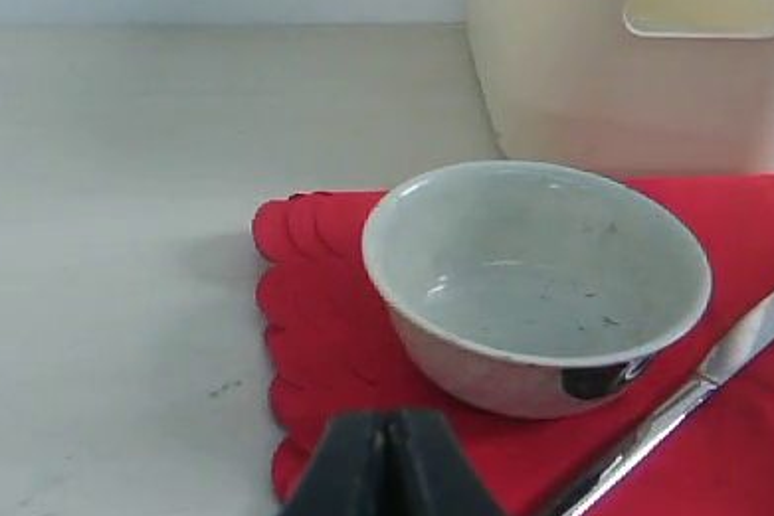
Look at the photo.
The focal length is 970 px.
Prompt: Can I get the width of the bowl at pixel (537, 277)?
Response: For the bowl at pixel (537, 277), the width is 112 millimetres.

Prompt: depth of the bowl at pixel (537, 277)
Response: Measured from the camera, the bowl at pixel (537, 277) is 405 millimetres away.

